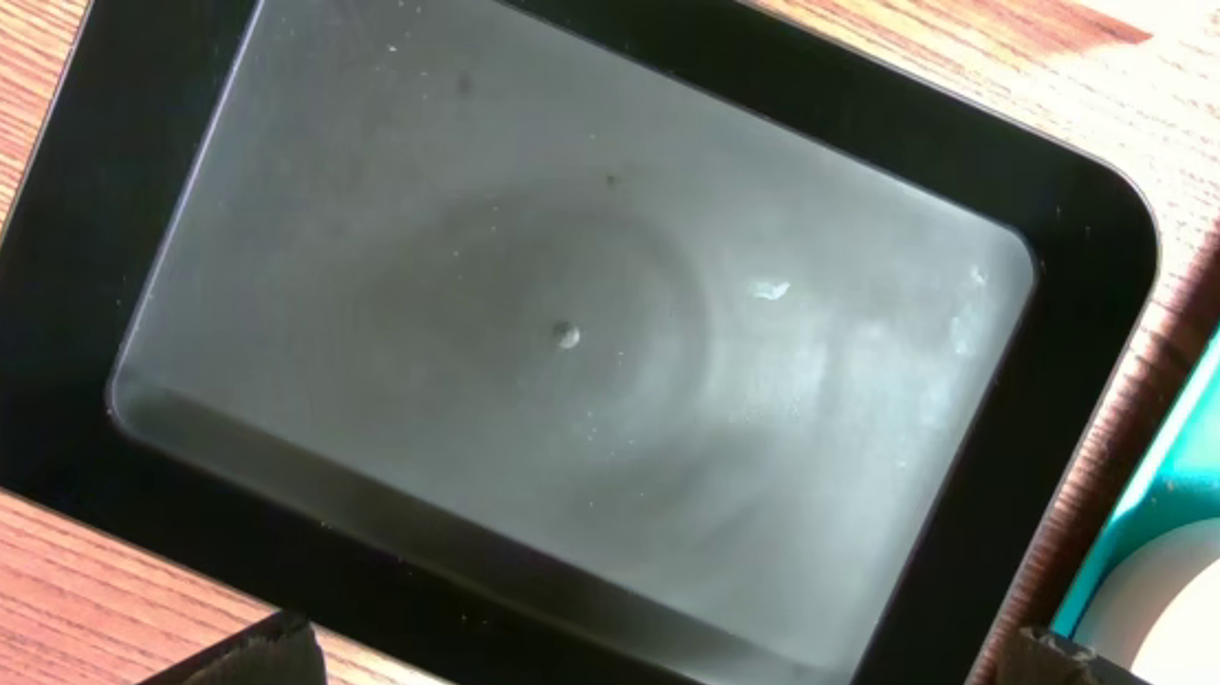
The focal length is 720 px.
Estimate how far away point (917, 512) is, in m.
0.223
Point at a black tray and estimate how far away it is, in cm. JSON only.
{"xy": [505, 609], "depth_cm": 22.5}
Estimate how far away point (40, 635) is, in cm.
23.2
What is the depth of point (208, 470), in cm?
22.6
